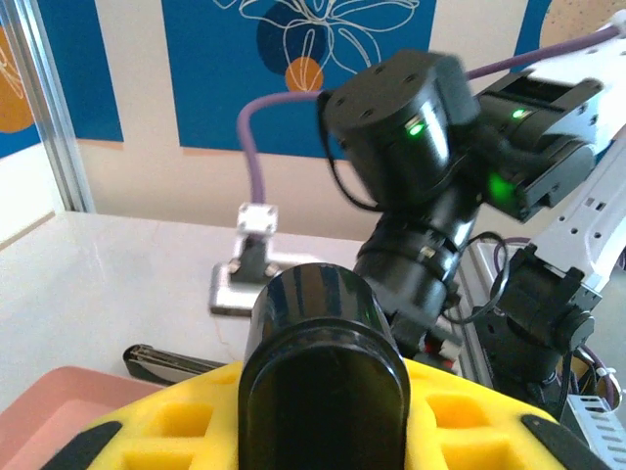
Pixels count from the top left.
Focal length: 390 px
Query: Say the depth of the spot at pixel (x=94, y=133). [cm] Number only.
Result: 71.8
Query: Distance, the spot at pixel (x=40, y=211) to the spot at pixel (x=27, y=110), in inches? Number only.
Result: 7.0
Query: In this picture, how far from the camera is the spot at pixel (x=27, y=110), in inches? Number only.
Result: 26.1
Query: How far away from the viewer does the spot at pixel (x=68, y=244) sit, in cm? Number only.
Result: 64.1
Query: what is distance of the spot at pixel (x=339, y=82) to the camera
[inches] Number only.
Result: 24.2
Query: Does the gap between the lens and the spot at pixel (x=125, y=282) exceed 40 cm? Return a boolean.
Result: True
